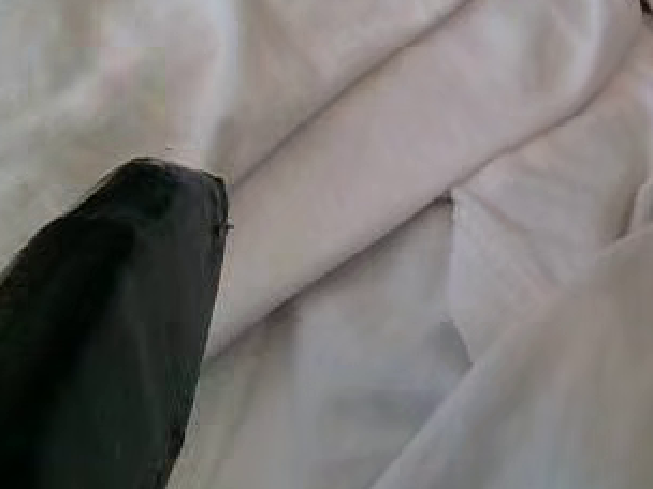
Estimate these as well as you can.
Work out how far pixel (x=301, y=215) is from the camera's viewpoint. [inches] 6.7 inches
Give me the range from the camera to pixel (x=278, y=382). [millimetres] 158 millimetres
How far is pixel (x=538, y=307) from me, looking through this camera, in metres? 0.147 metres
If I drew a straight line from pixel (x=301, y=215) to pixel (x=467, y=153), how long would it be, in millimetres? 37 millimetres
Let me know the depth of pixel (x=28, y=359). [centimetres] 6.6 centimetres
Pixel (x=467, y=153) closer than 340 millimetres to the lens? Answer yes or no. Yes
